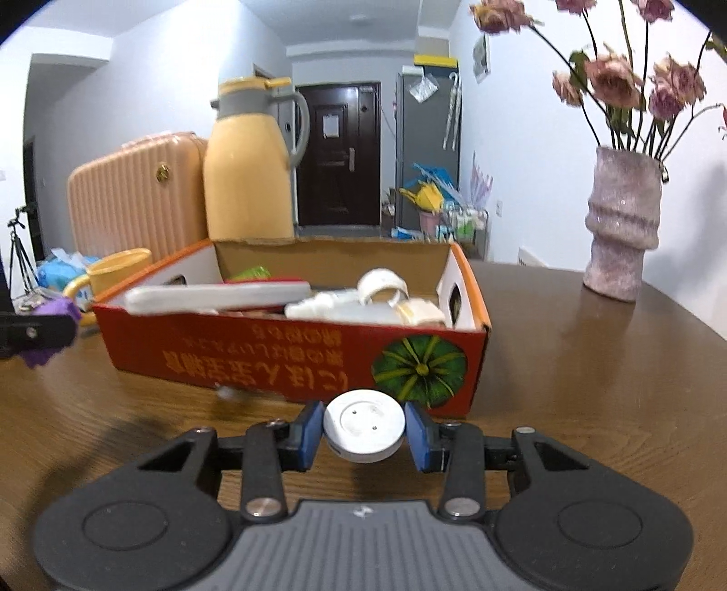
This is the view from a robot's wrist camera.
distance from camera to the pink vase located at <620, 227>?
Roughly 380 millimetres.
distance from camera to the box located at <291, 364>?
Roughly 218 millimetres.
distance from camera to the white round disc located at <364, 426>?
Roughly 136 millimetres.
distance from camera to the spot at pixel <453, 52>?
Roughly 2381 millimetres.
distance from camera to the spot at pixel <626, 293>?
Roughly 420 millimetres.
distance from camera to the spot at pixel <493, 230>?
Roughly 1793 millimetres.
